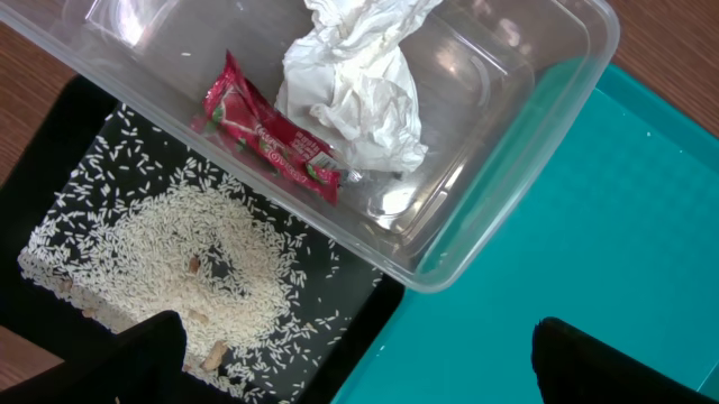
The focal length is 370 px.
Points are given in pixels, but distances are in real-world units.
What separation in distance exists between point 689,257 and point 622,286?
0.06 meters

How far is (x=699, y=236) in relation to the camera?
1.031 ft

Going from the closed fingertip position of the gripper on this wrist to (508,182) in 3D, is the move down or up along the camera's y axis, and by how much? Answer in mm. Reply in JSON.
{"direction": "up", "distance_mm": 45}

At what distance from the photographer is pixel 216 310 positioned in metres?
0.29

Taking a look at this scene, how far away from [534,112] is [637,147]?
0.12 metres

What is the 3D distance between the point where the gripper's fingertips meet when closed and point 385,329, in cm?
21.5

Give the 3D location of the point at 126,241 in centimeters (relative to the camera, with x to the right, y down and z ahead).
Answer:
(-18.5, 3.1, 28.5)

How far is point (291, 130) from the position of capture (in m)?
0.25

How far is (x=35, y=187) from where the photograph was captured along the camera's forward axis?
10.55 inches

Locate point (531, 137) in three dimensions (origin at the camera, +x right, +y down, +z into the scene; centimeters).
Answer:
(9.8, -3.8, 20.9)

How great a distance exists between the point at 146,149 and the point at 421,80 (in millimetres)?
220

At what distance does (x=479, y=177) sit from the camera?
29.0 cm

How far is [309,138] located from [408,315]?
0.547 ft

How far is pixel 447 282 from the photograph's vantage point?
196mm

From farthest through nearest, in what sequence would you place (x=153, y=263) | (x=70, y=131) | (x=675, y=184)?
(x=675, y=184) > (x=153, y=263) > (x=70, y=131)

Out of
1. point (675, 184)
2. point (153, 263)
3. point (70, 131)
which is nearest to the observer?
point (70, 131)

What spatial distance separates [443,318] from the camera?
0.31 metres

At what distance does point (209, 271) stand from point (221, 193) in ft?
0.21

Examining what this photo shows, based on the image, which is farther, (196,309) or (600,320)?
(600,320)

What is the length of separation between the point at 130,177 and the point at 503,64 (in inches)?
11.96

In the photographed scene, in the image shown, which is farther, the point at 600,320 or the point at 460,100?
the point at 600,320

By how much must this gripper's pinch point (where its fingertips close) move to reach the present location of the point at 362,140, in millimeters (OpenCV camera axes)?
(2, -76, 155)

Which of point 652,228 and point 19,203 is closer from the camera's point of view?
point 19,203

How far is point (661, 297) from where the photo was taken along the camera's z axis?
1.043 feet

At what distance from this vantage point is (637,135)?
11.87 inches

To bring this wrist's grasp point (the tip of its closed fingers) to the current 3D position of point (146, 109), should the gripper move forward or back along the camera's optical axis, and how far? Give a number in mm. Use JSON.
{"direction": "forward", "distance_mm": 87}

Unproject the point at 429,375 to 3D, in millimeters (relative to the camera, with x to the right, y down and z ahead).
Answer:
(59, 148, 312)
